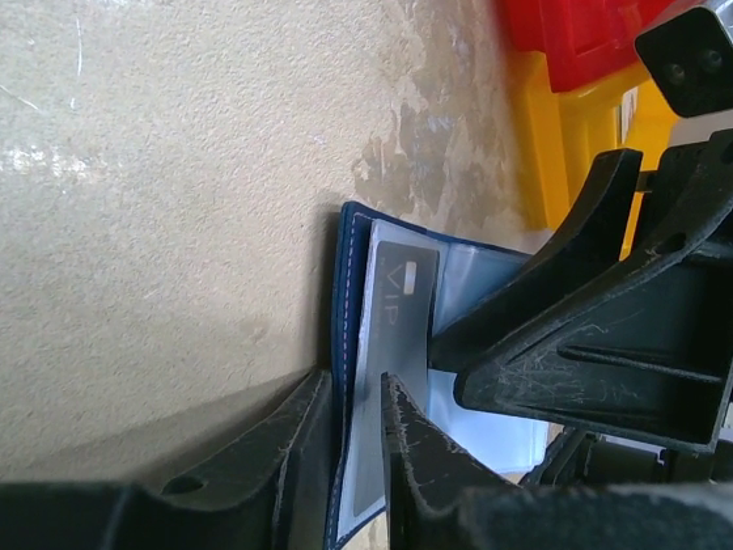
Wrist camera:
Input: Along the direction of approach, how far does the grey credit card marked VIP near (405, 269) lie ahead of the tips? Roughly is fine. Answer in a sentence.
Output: The forward offset of the grey credit card marked VIP near (405, 269) from the gripper's fingertips along the tool axis is 4 centimeters.
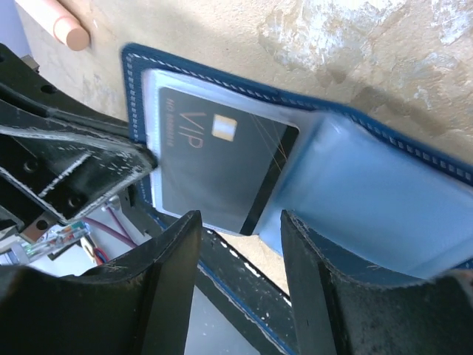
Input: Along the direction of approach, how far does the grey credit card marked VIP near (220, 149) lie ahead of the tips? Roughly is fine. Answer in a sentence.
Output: The forward offset of the grey credit card marked VIP near (220, 149) from the gripper's fingertips along the tool axis is 1 centimeter.
